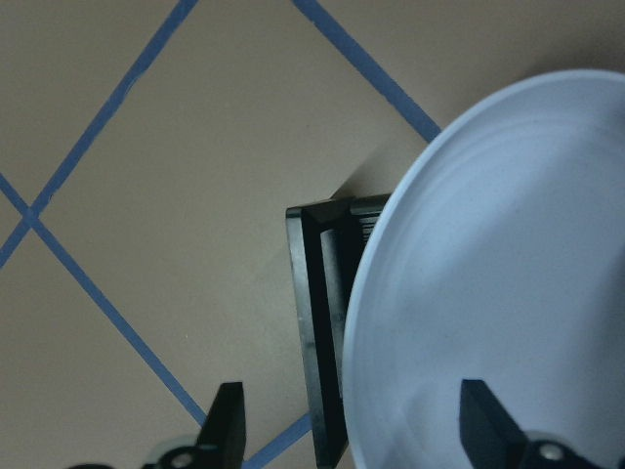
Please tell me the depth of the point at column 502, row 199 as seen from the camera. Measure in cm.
19.1
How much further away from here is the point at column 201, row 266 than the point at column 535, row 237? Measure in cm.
9.0
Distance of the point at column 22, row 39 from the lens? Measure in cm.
30.1
